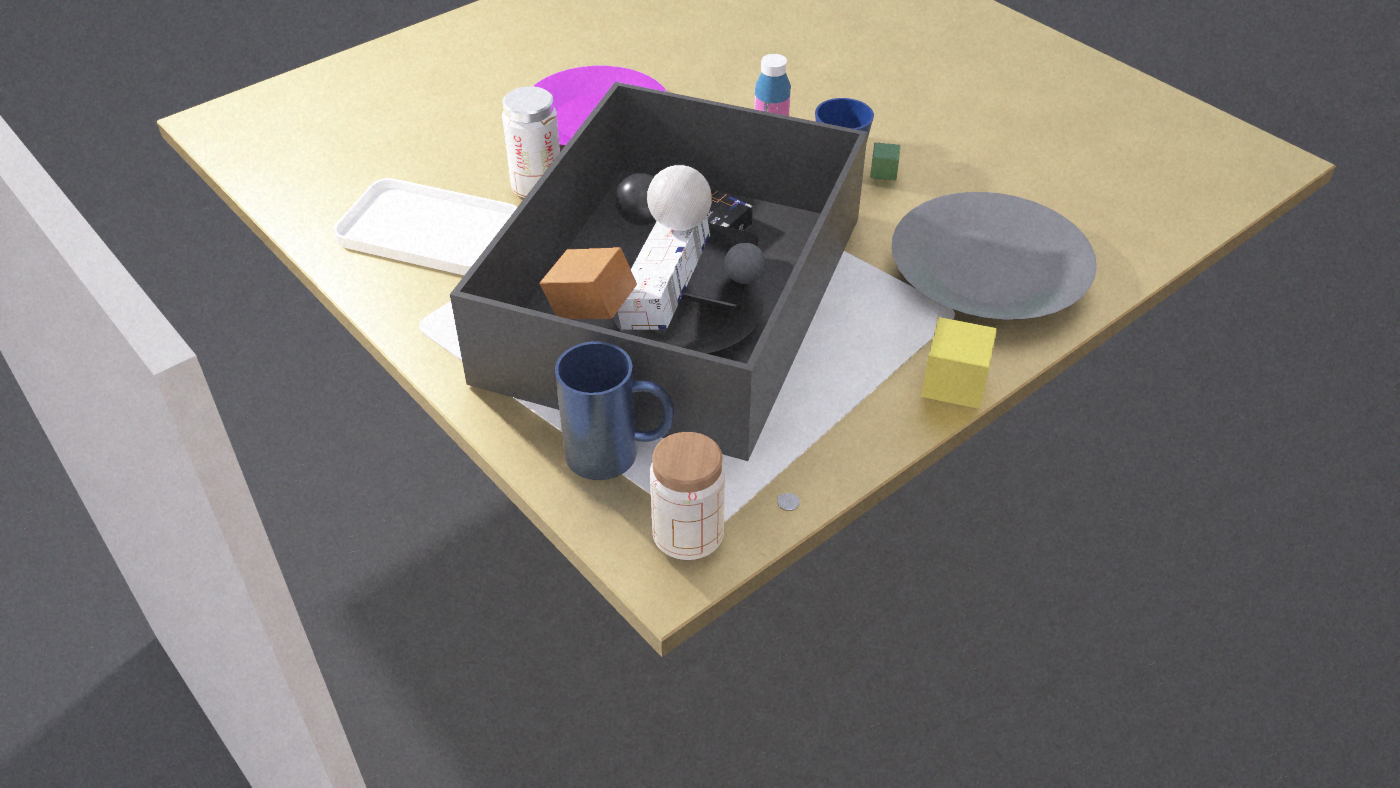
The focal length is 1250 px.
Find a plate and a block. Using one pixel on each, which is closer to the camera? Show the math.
Plate: at (994, 255), depth ≈ 140.7 cm
Block: at (958, 362), depth ≈ 120.9 cm
Depths: 120.9 < 140.7
Closer: block
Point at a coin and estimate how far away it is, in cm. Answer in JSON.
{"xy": [788, 502], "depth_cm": 115.6}
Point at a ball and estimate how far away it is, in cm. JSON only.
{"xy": [745, 263], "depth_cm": 128.1}
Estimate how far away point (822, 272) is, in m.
1.320
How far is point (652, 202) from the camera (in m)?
1.278
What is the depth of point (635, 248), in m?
1.414
